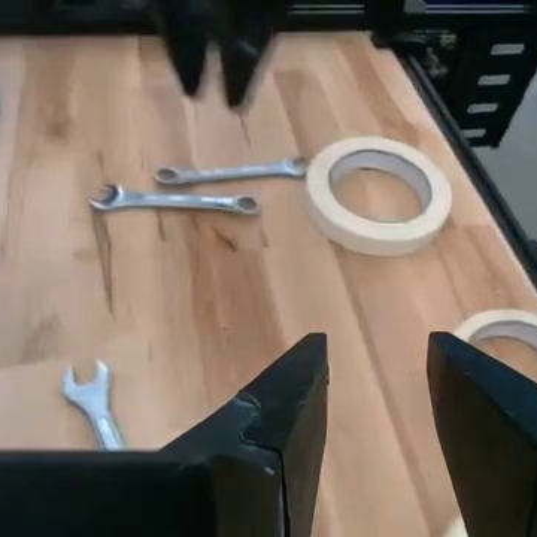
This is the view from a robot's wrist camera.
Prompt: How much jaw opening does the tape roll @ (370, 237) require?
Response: Approximately 110 millimetres

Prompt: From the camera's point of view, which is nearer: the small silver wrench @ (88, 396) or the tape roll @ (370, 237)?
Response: The small silver wrench

